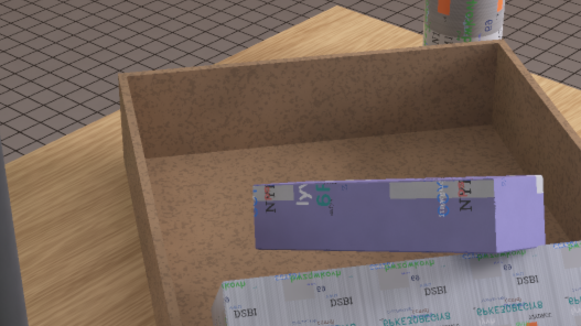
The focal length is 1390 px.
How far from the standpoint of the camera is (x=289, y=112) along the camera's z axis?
3.515 feet

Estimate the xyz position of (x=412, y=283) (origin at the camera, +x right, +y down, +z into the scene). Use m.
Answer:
(0.068, 0.067, 0.767)

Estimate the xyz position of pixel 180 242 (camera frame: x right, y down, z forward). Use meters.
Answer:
(-0.077, 0.056, 0.966)

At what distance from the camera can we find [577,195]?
3.109 ft

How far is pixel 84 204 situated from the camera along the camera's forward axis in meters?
1.01

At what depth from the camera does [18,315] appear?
584 mm

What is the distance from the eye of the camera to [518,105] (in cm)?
104.5

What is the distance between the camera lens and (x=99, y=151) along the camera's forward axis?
42.60 inches

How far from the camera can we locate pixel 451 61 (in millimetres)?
1077

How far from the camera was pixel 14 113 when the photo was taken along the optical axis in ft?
9.57

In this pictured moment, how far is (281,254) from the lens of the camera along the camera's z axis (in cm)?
95.3

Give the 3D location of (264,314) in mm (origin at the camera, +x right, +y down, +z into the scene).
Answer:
(-14, 82, 750)
